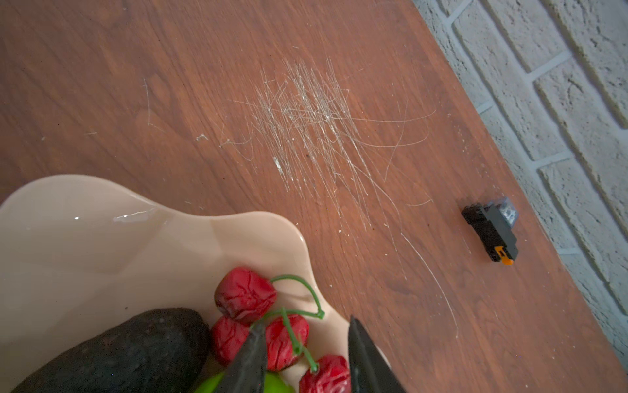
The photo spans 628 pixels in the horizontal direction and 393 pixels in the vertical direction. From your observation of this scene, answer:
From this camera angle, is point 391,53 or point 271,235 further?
point 391,53

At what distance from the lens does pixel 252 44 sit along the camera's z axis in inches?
9.54

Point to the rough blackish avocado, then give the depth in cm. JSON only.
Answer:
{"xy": [135, 350], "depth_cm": 10.1}

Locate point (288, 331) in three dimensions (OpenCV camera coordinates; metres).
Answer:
(-0.013, 0.071, 0.130)

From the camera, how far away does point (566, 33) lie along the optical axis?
292 mm

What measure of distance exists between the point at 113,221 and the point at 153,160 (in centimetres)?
6.3

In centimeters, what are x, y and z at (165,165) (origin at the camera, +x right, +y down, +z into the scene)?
(-11.7, -2.8, 17.8)

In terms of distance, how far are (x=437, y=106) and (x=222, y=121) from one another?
0.317 metres

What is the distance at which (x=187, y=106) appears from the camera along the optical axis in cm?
19.8

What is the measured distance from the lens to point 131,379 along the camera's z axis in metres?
0.098

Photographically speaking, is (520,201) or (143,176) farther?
(520,201)

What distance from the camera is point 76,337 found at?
0.123m

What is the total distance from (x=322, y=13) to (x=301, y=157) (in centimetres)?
20.9

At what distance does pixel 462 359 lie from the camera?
23.4 cm

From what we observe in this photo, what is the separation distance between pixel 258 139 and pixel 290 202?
0.066 m

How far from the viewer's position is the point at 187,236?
14.8cm

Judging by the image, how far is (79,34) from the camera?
0.182 meters

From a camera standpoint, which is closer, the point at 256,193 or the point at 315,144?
the point at 256,193
